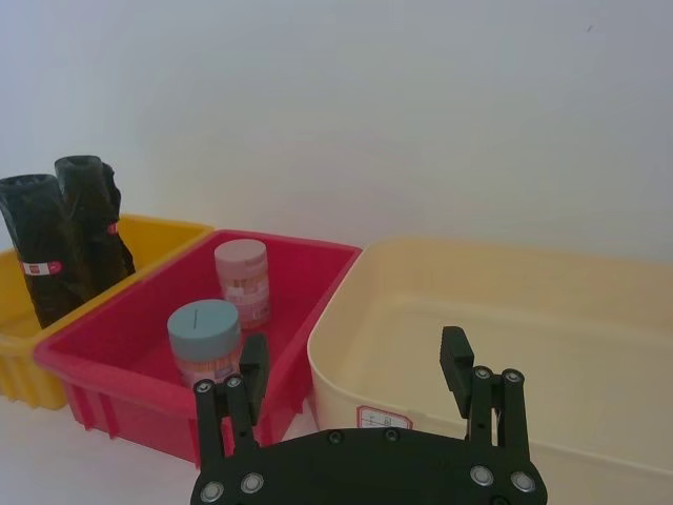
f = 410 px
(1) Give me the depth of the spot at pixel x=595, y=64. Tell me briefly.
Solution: 372 mm from the camera.
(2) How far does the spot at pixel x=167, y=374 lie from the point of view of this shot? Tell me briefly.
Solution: About 358 mm.
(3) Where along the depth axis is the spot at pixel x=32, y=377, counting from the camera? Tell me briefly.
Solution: About 306 mm from the camera.
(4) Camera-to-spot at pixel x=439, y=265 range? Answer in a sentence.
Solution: The depth is 441 mm.
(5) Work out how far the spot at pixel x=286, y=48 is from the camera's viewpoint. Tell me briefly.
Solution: 456 mm or so.
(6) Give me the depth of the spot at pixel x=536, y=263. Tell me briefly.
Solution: 413 mm or so.
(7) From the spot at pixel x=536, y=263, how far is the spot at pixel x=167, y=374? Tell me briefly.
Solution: roughly 365 mm
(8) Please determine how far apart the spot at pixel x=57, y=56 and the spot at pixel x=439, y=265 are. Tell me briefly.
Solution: About 576 mm, straight-line.
